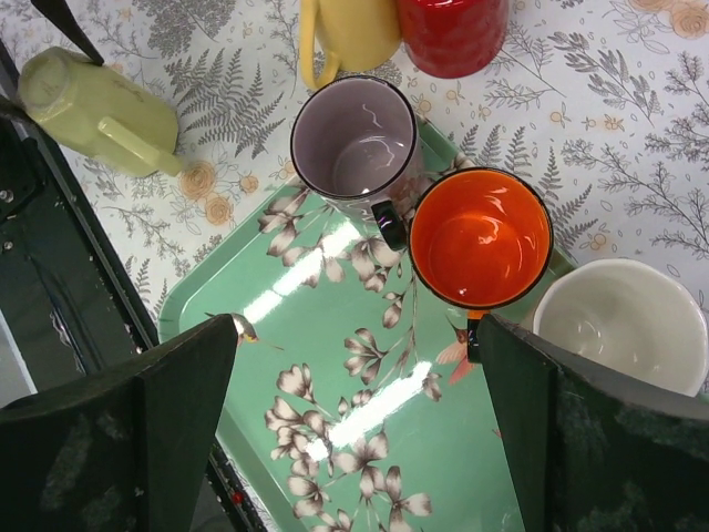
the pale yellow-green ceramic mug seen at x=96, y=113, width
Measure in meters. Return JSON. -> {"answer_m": 0.08}
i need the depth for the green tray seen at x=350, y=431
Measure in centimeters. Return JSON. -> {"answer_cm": 35}
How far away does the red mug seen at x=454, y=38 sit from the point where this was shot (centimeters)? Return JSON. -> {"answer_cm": 33}
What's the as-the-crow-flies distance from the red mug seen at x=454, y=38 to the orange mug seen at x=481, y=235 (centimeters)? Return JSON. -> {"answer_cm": 15}
